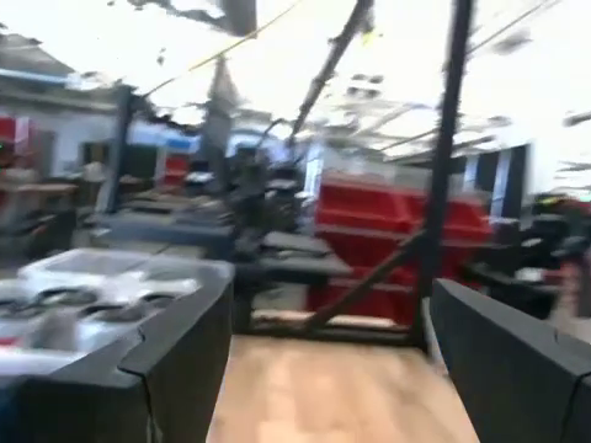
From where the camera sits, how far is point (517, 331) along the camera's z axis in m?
0.07

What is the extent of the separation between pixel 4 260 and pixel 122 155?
3835 millimetres

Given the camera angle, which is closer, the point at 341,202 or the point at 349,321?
the point at 349,321

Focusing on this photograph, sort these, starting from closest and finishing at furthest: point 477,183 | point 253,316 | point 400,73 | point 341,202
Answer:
point 253,316
point 341,202
point 477,183
point 400,73

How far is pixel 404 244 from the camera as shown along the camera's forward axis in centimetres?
82.6

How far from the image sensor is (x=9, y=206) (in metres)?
4.42

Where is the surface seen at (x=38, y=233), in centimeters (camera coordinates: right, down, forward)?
(-285.9, 13.1, 442.1)

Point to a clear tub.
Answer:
(136, 273)

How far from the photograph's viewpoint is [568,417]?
0.06 m

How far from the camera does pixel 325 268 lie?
1361 millimetres

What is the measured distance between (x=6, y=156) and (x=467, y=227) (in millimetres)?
4890

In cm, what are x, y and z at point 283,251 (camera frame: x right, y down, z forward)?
(-4.3, 11.2, 148.4)

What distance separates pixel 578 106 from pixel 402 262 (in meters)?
4.01

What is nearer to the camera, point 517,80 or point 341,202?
point 341,202

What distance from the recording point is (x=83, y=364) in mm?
61

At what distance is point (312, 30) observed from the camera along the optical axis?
4.32m

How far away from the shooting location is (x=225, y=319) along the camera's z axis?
0.312ft

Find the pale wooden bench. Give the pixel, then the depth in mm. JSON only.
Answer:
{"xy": [319, 396], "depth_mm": 583}

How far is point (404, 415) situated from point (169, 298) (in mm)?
374
